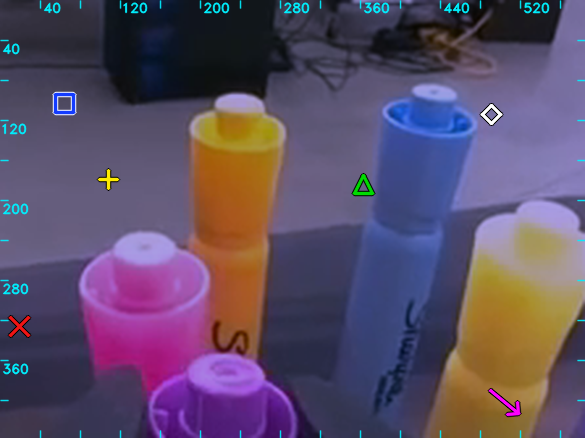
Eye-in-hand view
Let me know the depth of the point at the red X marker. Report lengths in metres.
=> Maybe 0.17 m.
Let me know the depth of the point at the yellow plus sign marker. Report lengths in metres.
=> I'd estimate 2.14 m.
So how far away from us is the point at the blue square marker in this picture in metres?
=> Roughly 2.50 m.
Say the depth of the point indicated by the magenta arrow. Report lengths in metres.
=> I'd say 0.15 m.
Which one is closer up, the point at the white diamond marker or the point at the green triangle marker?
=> Pretty sure it's the point at the green triangle marker.
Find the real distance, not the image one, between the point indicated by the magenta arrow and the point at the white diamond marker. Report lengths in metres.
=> That's roughly 2.70 m.
